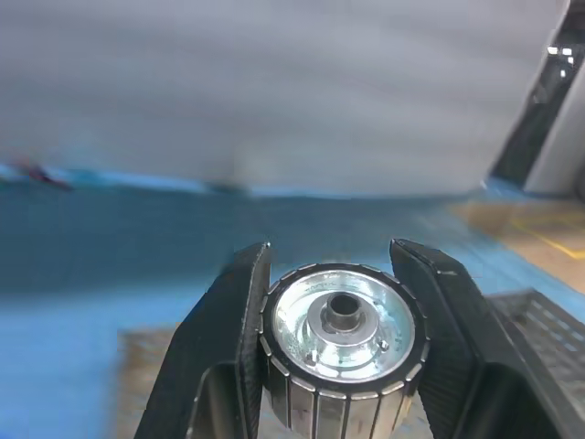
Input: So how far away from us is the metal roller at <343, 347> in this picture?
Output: About 7.1 cm.
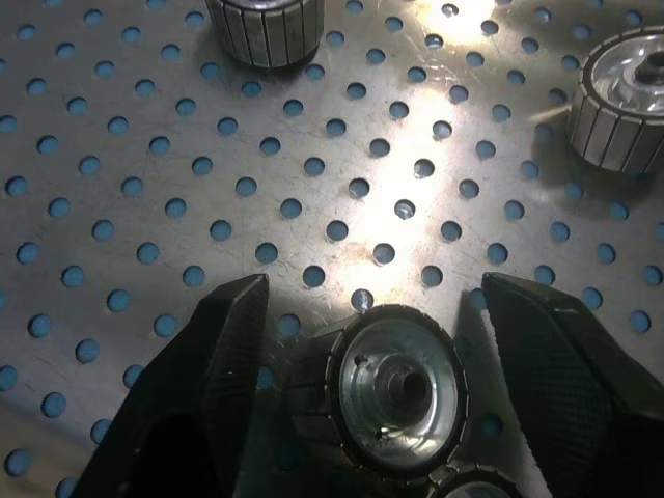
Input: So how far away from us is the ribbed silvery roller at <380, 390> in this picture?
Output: About 8.1 cm.
